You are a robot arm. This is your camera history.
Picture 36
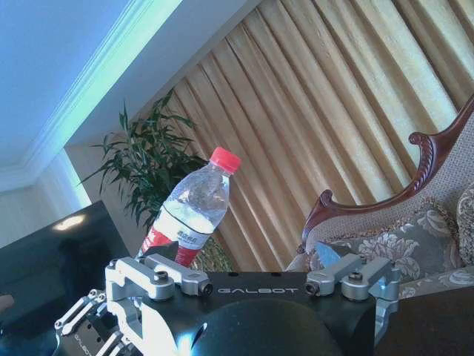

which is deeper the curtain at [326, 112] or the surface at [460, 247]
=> The curtain at [326, 112].
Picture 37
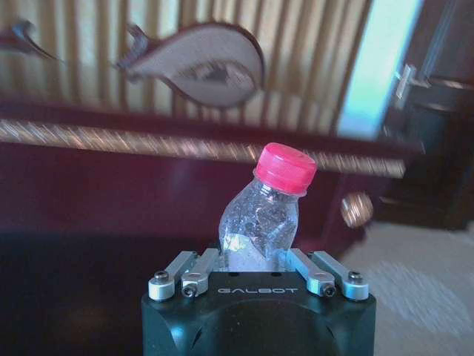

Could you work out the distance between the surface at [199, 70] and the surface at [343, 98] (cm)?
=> 156 cm.
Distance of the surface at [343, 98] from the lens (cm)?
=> 258 cm.
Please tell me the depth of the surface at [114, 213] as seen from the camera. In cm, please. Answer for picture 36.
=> 272 cm.
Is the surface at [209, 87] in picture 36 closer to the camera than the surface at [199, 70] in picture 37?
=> No.
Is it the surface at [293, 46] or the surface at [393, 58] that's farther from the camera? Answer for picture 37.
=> The surface at [293, 46].
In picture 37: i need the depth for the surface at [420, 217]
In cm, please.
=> 199 cm.
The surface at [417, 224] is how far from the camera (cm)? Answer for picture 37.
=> 200 cm.
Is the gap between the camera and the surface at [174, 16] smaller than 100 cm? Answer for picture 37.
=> No.
